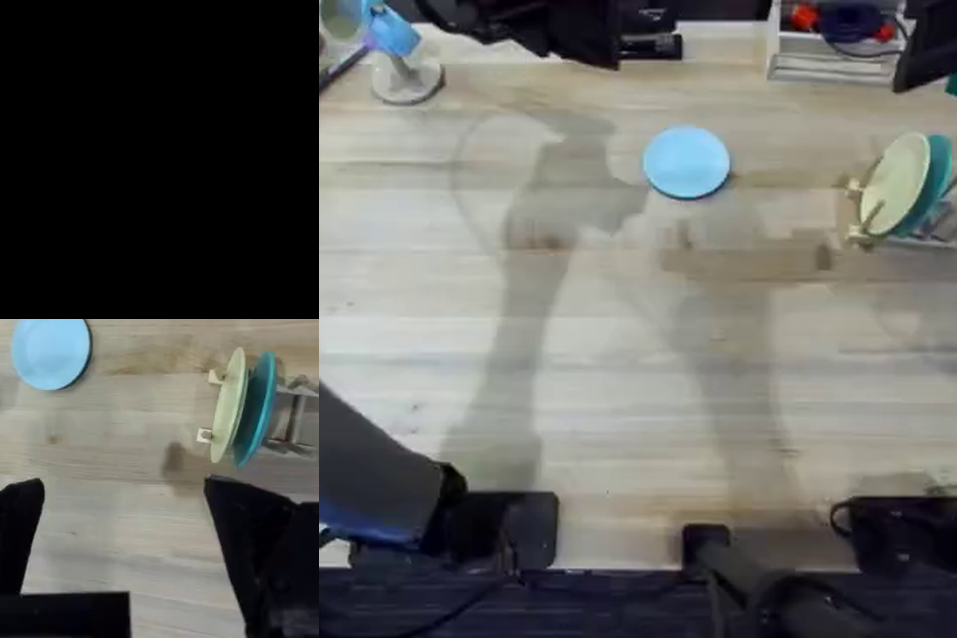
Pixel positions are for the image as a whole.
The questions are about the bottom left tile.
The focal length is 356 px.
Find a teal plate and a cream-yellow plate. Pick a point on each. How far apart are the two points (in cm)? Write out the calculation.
Teal plate: pixel (259, 409), depth ~ 30.1 cm
Cream-yellow plate: pixel (231, 405), depth ~ 31.5 cm
Offset across the image ~ 2.0 cm
Depth offset = 31.5 - 30.1 = 1.4 cm
Total distance = sqrt(offset across the image**2 + depth offset**2) = sqrt(2.0**2 + 1.4**2) = 2.4 cm
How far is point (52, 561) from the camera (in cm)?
49.6
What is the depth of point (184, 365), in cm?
42.5
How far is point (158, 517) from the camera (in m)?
0.447
